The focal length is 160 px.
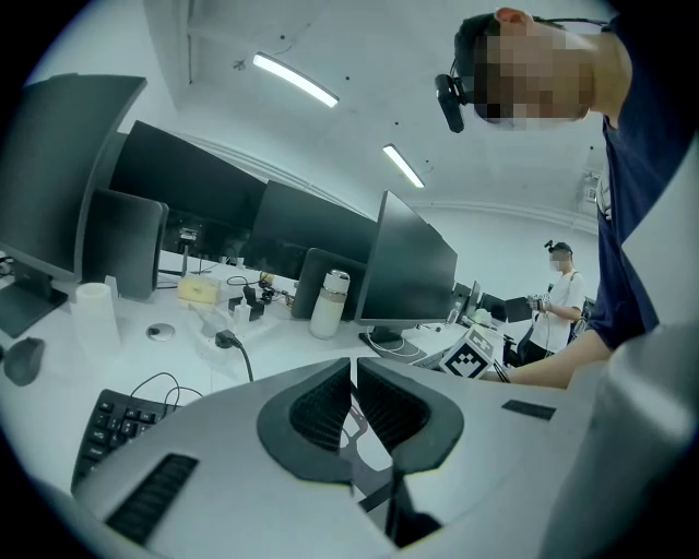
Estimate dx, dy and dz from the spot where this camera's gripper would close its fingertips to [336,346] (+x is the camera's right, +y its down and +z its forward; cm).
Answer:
(-4.5, 15.2, 35.5)

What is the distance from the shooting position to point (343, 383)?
92mm

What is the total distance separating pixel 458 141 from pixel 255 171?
3534 mm

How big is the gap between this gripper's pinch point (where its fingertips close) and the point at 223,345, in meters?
0.295

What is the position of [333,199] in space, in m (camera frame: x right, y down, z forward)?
(-0.332, -1.657, 3.272)

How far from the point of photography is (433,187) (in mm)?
3613

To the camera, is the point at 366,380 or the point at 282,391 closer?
the point at 282,391

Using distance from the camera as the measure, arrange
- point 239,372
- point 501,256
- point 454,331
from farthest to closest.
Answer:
1. point 501,256
2. point 454,331
3. point 239,372

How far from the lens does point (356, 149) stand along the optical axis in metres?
3.012

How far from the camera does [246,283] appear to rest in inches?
26.89

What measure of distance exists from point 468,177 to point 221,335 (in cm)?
436.4

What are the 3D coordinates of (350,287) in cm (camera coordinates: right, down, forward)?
(0.2, 3.8, 61.3)

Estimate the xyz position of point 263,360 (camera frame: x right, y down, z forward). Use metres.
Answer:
(-0.181, 0.176, 0.304)

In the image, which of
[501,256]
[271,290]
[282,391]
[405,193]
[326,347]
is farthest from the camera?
[405,193]

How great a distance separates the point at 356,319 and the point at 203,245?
62.6cm

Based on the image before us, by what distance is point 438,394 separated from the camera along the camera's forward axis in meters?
0.058

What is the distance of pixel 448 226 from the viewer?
3.421 meters

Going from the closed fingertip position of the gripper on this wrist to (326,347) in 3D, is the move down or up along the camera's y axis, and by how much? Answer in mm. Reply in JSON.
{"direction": "down", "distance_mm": 145}

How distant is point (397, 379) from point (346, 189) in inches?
155.82

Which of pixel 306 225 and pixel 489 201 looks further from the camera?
pixel 489 201

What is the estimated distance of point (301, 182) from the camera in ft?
8.947

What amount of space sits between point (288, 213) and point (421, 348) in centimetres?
76.9

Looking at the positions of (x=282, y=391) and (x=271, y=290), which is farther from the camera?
(x=271, y=290)

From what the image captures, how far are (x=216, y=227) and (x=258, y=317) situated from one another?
1.383ft

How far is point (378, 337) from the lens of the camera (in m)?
0.549

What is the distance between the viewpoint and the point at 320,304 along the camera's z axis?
469mm

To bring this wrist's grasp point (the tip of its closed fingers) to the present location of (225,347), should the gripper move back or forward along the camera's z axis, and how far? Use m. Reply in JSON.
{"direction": "forward", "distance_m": 0.148}
